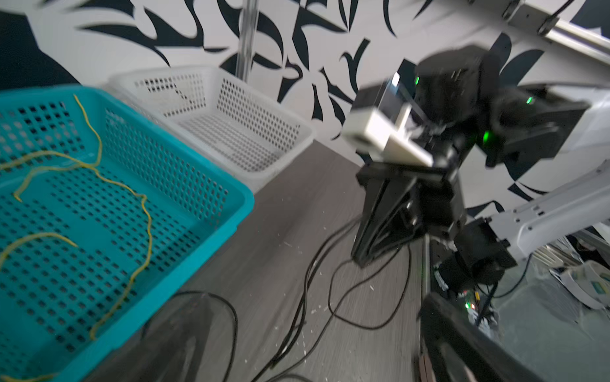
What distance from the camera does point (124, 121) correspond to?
1.193ft

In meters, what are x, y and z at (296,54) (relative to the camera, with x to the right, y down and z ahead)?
(-0.024, -0.402, 0.677)

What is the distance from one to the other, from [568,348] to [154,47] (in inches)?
43.54

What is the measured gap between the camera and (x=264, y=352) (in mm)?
291

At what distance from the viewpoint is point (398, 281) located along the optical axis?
1.446ft

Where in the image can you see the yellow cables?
[150, 232]

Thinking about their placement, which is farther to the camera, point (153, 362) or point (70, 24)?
point (70, 24)

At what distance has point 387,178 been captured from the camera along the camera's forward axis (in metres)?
0.216

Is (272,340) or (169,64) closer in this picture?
(272,340)

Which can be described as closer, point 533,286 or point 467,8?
point 467,8

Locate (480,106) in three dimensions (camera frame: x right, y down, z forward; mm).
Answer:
(183, -82, 220)

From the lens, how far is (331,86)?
26.74 inches

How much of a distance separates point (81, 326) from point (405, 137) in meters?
0.379

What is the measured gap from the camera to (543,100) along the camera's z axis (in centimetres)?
22.7

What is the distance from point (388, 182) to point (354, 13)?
559 mm

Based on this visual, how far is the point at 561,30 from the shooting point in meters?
0.409

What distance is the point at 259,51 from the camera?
2.371 feet

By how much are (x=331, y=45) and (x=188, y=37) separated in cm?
38.2
